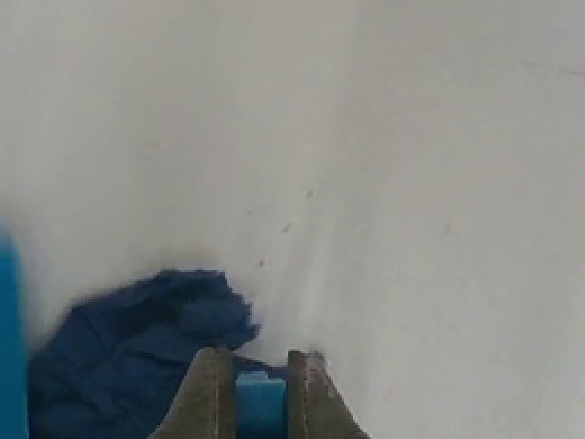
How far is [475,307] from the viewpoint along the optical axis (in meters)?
0.283

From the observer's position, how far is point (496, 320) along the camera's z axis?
0.282 m

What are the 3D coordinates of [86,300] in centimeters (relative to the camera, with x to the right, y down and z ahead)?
(-6.7, 2.7, 28.4)

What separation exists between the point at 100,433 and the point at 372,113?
14.2 centimetres

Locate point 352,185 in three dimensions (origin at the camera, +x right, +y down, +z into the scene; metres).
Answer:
(0.020, -0.011, 0.301)

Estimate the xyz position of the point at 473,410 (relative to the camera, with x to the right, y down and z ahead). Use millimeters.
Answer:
(56, 59, 270)

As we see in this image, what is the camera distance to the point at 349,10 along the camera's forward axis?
329 millimetres

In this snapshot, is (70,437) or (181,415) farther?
(70,437)

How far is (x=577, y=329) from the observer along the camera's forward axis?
0.280 meters

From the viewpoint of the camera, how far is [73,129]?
31.1cm

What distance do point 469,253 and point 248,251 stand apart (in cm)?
7.3

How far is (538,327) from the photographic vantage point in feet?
0.920

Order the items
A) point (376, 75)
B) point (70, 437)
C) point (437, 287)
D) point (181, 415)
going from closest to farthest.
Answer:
point (181, 415), point (70, 437), point (437, 287), point (376, 75)

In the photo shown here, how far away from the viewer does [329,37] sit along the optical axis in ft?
1.064

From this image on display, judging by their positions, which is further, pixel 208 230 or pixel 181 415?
pixel 208 230

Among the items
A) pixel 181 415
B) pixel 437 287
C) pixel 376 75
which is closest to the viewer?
pixel 181 415

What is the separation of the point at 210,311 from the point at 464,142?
105 mm

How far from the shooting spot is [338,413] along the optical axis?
11.3cm

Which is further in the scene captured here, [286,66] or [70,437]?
[286,66]

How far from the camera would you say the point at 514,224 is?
0.967 feet

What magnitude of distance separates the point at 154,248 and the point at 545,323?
0.129 m

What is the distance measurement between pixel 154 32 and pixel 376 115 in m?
0.088

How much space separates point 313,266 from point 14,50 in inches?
5.43
